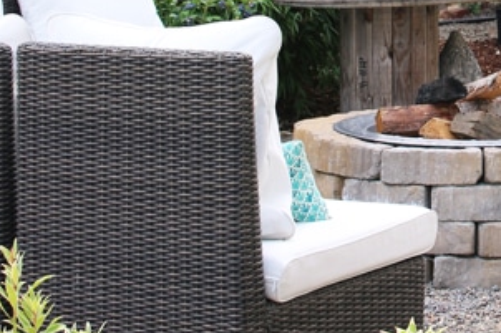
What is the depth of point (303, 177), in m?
4.40
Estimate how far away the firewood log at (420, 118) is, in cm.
543.4
